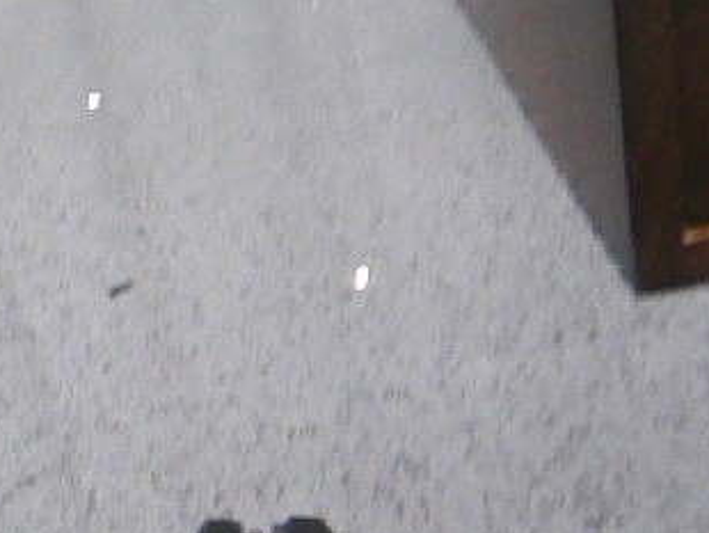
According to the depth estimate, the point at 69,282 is 0.342 m from the camera.
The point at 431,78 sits 0.431 m from the camera.
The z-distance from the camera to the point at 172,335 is 0.303 m.
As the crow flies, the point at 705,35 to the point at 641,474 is 0.093 m.
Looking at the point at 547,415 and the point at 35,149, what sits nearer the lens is the point at 547,415.
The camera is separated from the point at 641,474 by 0.223 m.
